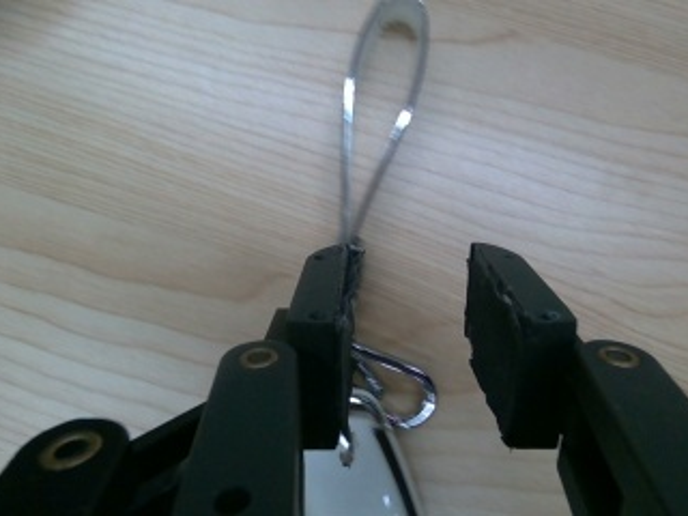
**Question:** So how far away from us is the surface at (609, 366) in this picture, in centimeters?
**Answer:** 6.8 centimeters

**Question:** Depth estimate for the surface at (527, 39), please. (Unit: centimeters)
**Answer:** 14.6 centimeters

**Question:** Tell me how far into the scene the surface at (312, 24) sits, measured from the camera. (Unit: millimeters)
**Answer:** 148 millimeters

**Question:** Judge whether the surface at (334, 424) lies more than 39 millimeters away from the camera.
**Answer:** yes

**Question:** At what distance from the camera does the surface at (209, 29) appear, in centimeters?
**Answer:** 14.9 centimeters

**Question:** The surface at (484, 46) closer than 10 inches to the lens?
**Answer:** yes

